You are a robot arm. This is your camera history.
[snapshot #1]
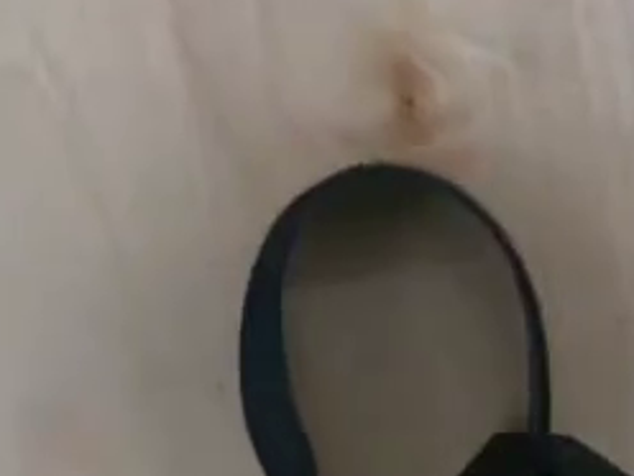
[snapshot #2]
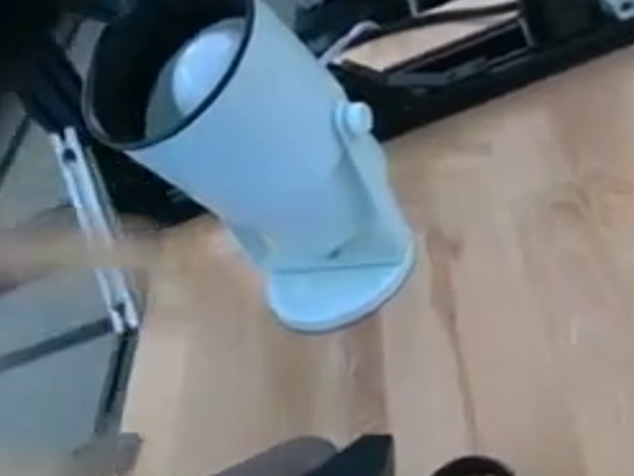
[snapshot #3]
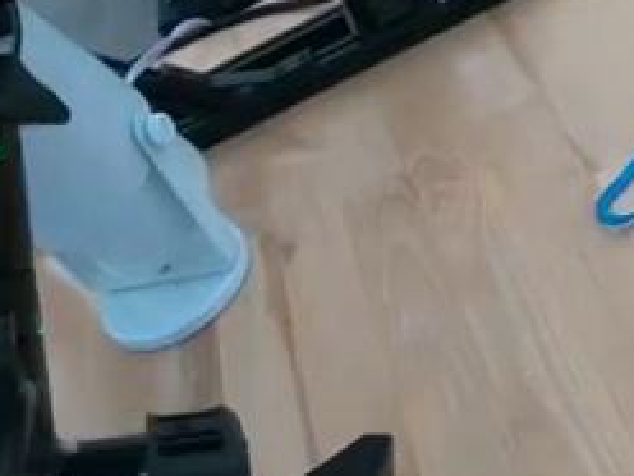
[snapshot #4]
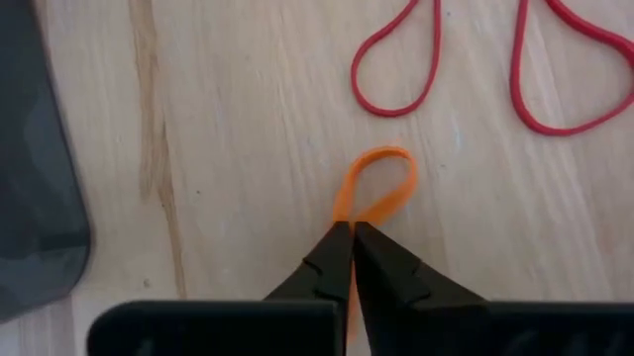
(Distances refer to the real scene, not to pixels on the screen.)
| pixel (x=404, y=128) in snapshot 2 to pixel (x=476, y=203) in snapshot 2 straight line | 12.2cm |
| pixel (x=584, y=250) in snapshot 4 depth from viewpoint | 7.9cm |
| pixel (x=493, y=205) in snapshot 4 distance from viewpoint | 8.2cm |
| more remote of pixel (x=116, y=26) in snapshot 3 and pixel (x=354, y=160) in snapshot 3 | pixel (x=116, y=26) in snapshot 3 |
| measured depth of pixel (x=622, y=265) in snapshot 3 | 39.4cm |
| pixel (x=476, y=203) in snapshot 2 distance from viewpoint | 54.2cm |
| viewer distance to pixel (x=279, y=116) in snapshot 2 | 42.8cm |
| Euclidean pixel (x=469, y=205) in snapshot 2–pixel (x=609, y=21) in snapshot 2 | 18.1cm |
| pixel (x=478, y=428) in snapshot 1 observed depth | 10.8cm |
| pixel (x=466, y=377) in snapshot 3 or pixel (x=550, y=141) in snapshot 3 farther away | pixel (x=550, y=141) in snapshot 3 |
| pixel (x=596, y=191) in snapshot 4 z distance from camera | 7.8cm |
